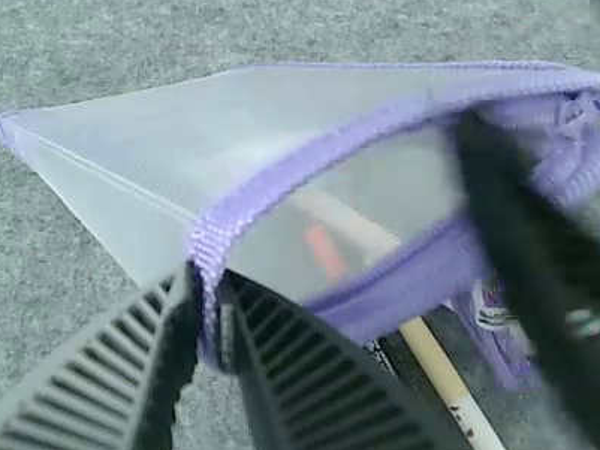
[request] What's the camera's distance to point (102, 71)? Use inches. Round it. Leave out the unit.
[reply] 13
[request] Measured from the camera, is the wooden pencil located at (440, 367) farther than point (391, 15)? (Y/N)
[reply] N
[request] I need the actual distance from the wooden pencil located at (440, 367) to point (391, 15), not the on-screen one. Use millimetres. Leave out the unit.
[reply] 188
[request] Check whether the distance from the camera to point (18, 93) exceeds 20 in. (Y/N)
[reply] N
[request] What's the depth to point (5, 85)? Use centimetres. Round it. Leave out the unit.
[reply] 32
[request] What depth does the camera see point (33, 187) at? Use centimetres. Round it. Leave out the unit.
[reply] 30
